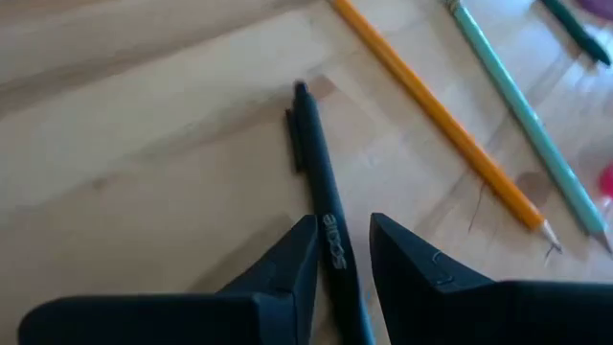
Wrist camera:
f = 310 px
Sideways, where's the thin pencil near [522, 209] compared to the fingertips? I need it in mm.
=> right by 88 millimeters
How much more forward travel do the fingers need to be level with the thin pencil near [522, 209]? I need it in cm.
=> roughly 3.4 centimeters
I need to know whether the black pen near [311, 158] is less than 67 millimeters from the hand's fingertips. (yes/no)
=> yes
